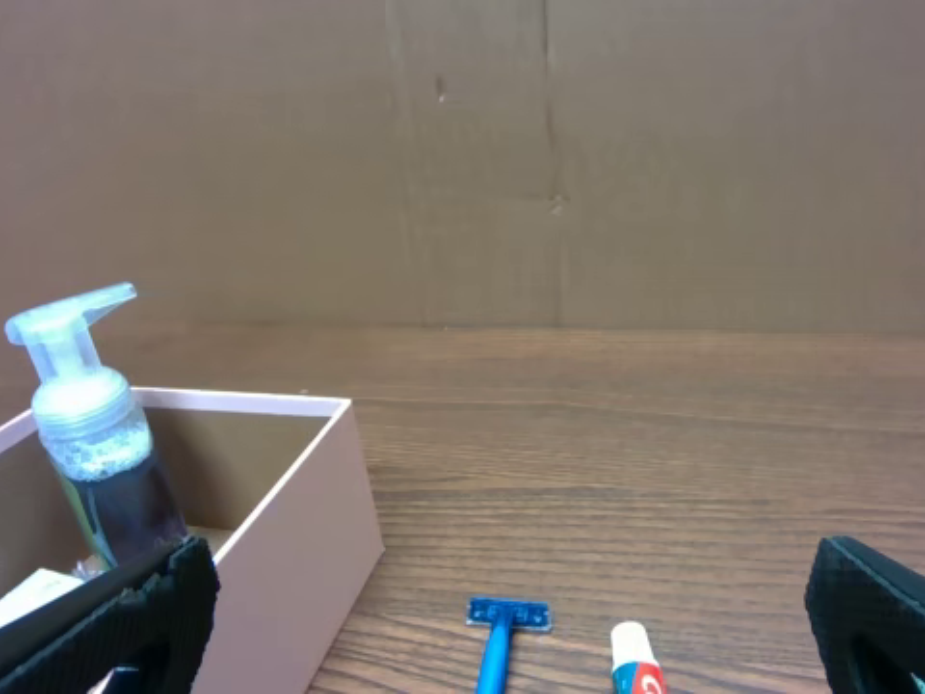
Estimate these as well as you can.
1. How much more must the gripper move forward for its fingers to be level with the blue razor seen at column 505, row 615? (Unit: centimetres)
15.2 centimetres
